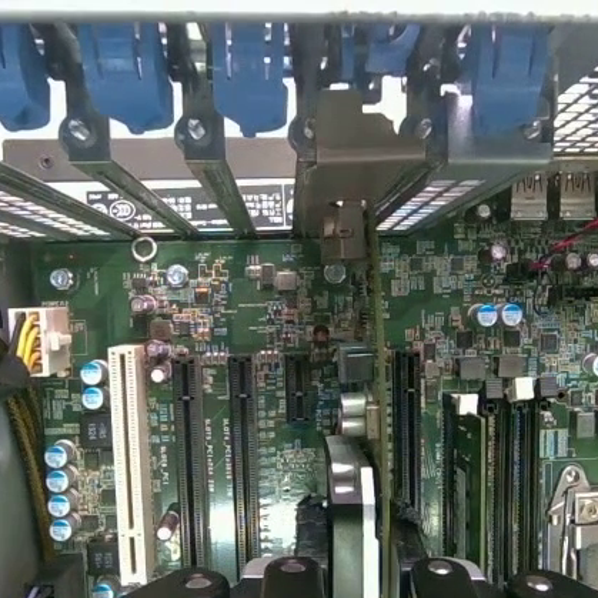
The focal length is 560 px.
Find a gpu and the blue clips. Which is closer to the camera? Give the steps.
Gpu: at (353, 548), depth: about 13.0 cm
Blue clips: at (247, 64), depth: about 8.5 cm
Depths: 8.5 < 13.0
Closer to the camera: blue clips
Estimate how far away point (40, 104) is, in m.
0.09
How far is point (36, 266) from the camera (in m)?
0.20
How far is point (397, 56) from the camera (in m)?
0.09
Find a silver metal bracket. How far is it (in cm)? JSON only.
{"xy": [338, 187], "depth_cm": 12.4}
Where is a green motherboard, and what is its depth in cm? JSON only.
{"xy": [259, 371], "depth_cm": 21.2}
